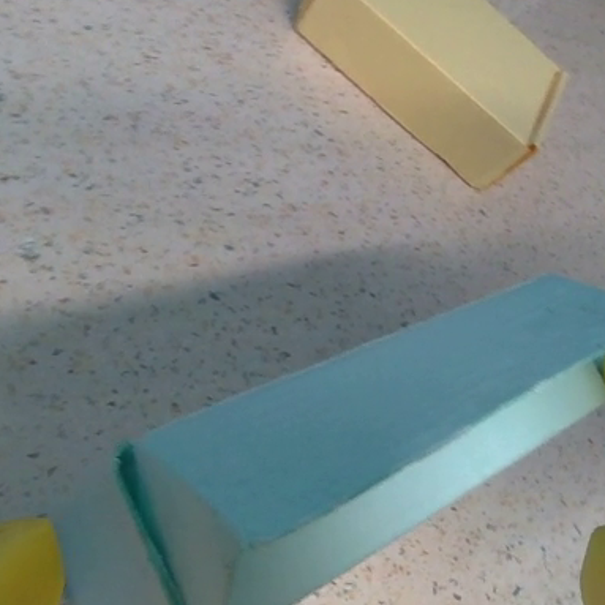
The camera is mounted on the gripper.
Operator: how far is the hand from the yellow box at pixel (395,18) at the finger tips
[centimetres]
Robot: Roughly 31.8 centimetres
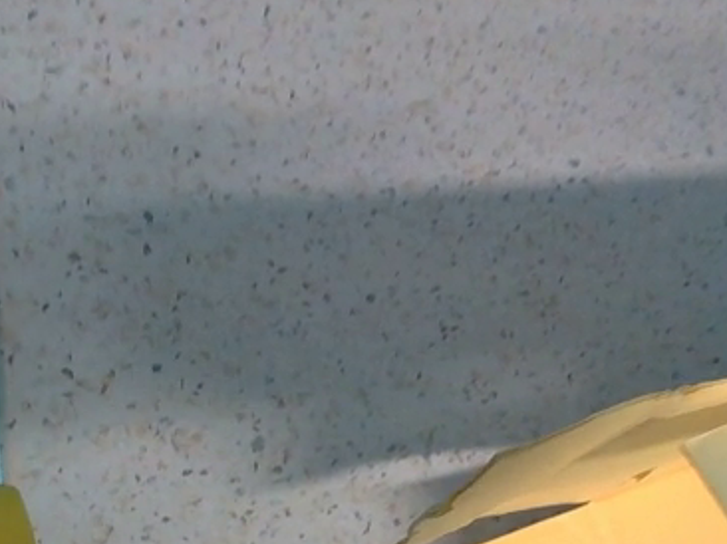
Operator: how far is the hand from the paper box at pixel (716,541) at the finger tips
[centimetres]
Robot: Roughly 18.7 centimetres
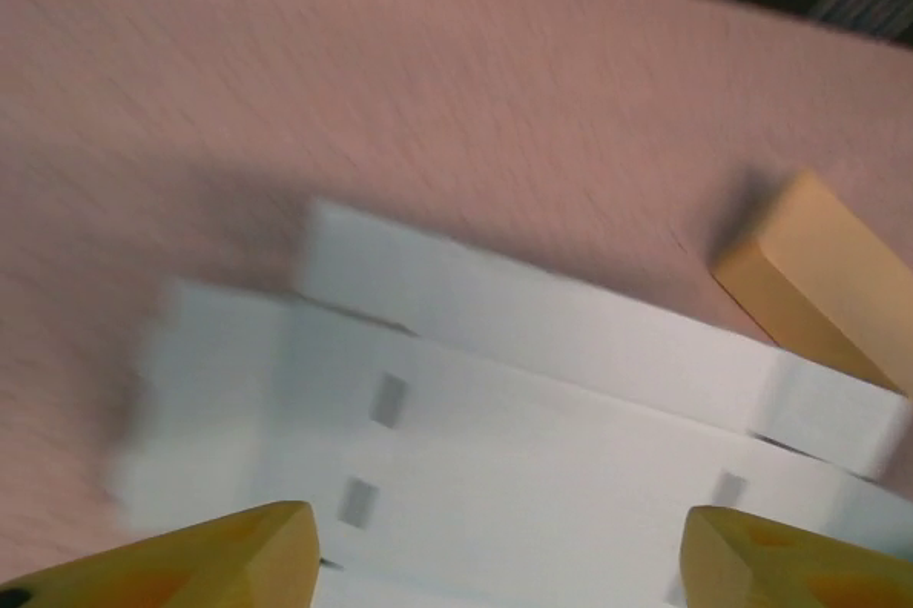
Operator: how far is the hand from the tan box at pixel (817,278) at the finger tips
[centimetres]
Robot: Roughly 35.9 centimetres
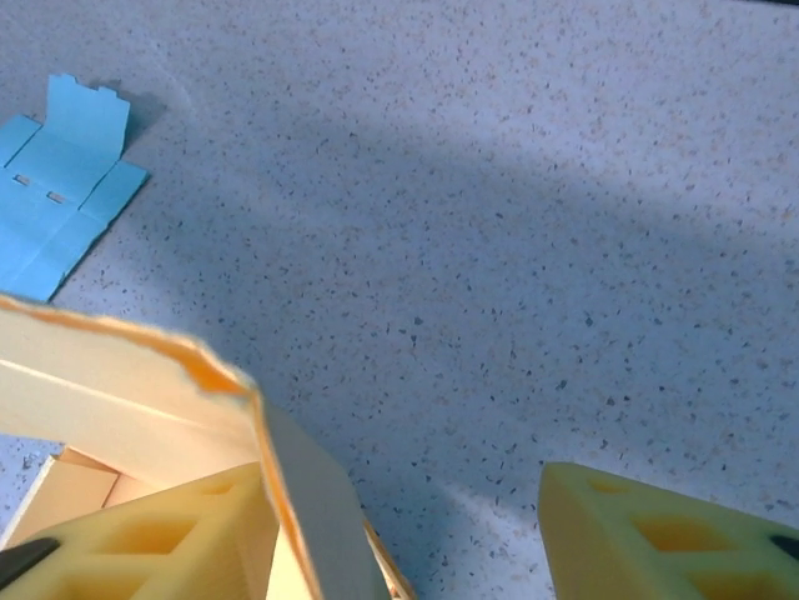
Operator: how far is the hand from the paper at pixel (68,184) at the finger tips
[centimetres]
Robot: Roughly 36.7 centimetres
